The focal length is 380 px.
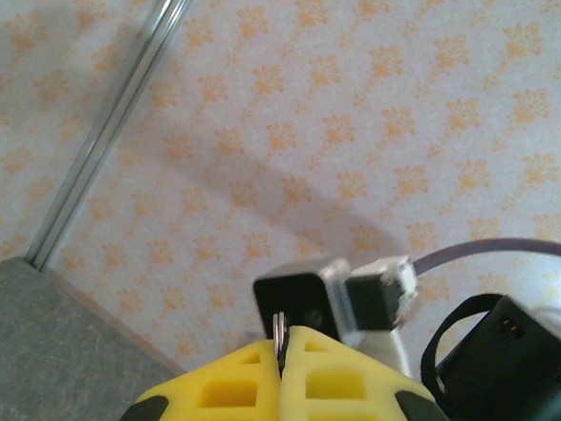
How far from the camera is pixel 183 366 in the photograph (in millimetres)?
739

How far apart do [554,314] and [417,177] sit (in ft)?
1.027

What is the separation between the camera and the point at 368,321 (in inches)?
6.53

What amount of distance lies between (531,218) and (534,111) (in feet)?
0.534

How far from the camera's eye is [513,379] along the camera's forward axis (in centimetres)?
18.1

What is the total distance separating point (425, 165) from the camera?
598 mm

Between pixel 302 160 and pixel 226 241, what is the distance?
0.658 ft

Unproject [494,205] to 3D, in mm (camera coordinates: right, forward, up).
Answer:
(337, 591, 8)

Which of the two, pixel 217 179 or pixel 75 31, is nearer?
pixel 75 31

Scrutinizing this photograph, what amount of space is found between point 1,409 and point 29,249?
0.326 m

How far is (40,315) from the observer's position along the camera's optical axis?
2.036ft

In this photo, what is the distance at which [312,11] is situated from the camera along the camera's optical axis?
1.926ft

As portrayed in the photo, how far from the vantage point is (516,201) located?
58.4 cm

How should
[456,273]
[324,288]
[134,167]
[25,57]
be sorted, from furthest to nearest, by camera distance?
[134,167]
[456,273]
[25,57]
[324,288]

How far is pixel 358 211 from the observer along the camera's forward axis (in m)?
0.631

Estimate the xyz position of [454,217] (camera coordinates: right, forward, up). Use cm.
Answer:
(28.0, 60.5, -1.2)

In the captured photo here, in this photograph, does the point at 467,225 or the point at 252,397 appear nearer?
the point at 252,397
